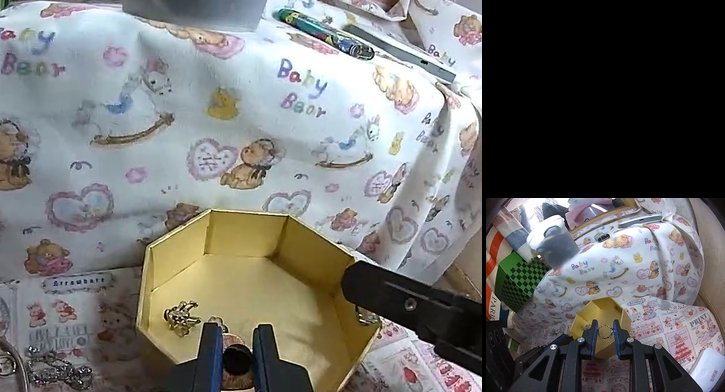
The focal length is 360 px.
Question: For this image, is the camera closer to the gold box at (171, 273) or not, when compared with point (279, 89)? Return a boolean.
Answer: false

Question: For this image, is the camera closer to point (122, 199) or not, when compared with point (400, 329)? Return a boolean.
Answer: true

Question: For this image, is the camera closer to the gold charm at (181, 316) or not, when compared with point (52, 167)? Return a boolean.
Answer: false

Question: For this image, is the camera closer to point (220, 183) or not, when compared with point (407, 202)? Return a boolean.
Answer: true

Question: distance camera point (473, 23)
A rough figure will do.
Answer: 0.25m

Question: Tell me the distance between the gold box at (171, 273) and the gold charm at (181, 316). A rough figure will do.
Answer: 0.03m

